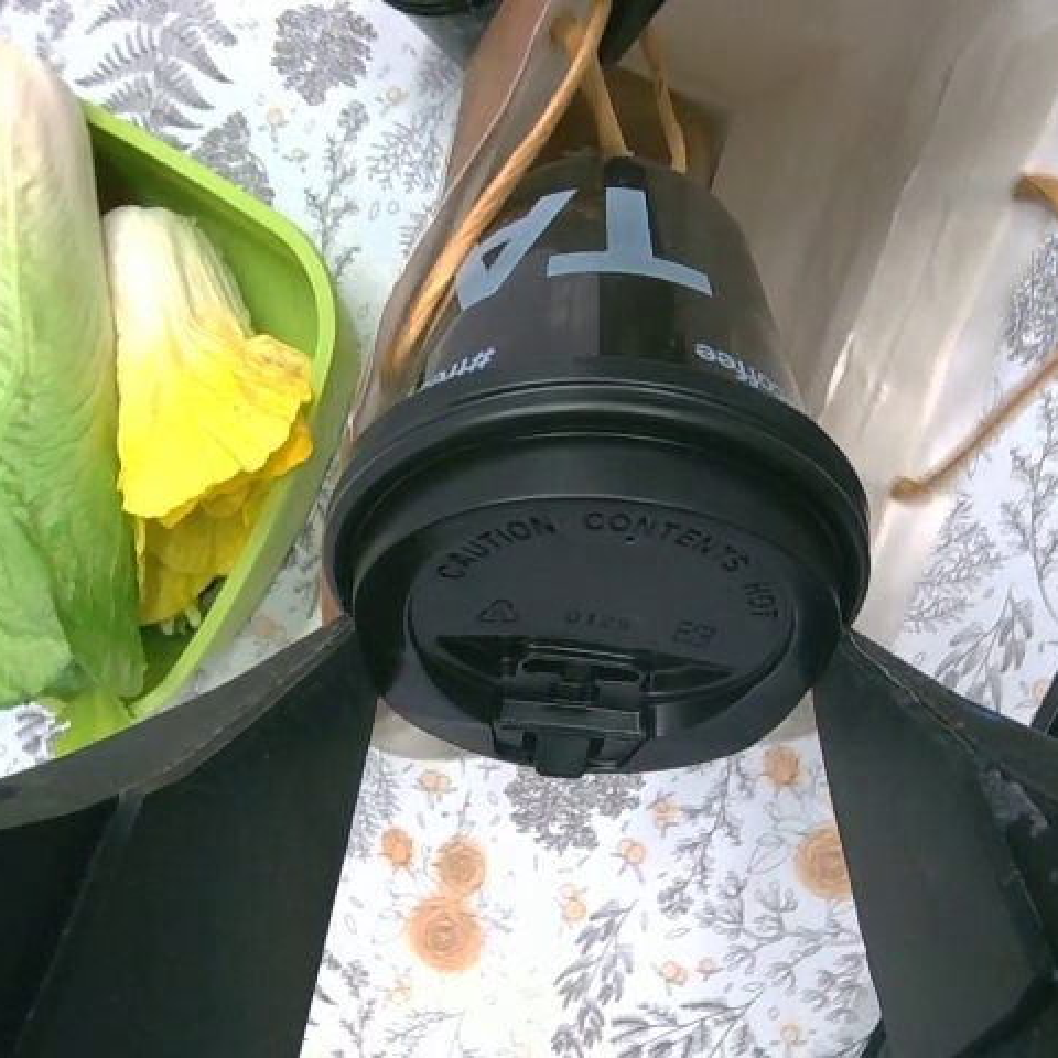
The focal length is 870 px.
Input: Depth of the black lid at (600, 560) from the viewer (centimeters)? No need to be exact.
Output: Looking through the camera, the black lid at (600, 560) is about 12 cm away.
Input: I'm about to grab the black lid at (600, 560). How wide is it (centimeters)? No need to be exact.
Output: The width of the black lid at (600, 560) is 8 cm.
